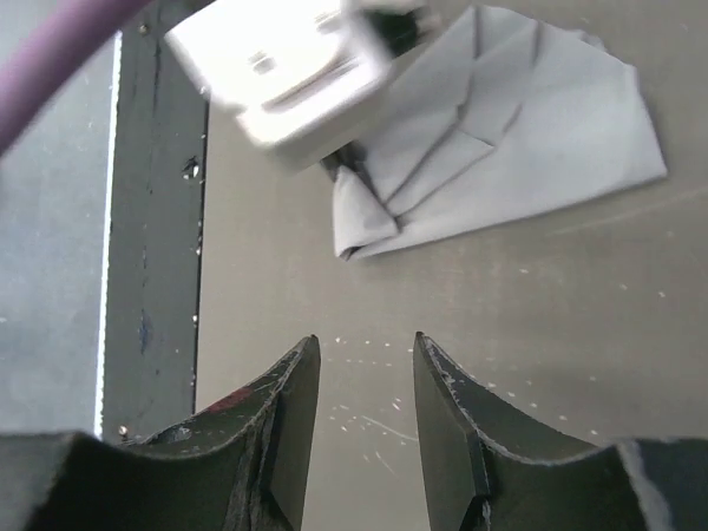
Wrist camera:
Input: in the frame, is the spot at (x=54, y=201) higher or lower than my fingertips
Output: In the frame, the spot at (x=54, y=201) appears higher than the fingertips.
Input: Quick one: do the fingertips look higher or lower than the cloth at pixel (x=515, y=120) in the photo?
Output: The fingertips are lower in the photo.
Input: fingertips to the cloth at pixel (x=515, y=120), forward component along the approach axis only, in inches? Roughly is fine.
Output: The cloth at pixel (x=515, y=120): 6 inches.
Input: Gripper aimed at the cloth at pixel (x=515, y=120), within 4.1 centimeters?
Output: no
